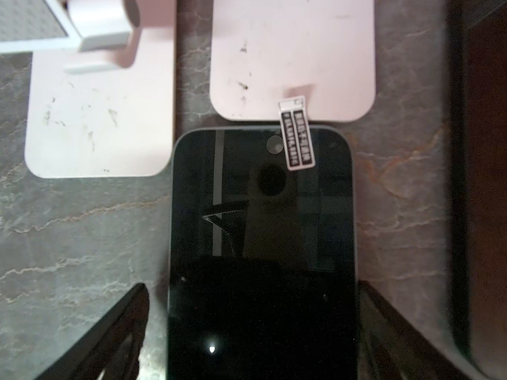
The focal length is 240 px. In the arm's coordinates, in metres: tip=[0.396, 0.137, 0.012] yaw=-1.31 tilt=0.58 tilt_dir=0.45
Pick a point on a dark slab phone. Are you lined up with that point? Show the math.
Dark slab phone: pixel (263, 320)
Where the gripper would land: (243, 298)
Offset right in the image ≈ 0.008 m
Offset up in the image ≈ -0.006 m
Image right, in the arm's axes = (cos(yaw), sin(yaw)) = (cos(-1.31), sin(-1.31)) = (0.258, -0.966)
Image up, in the arm's axes = (-sin(yaw), cos(yaw)) = (0.966, 0.258)
Move = offset right × image right + offset up × image up = 0.008 × (0.258, -0.966) + (-0.006) × (0.966, 0.258) = (-0.004, -0.009) m
Goal = tip + move = (0.396, 0.137) + (-0.004, -0.009) = (0.392, 0.128) m
Length of the move = √((-0.004)² + (-0.009)²) = 0.010 m
Lined up (within 0.02 m)? 0.010 < 0.02, so yes
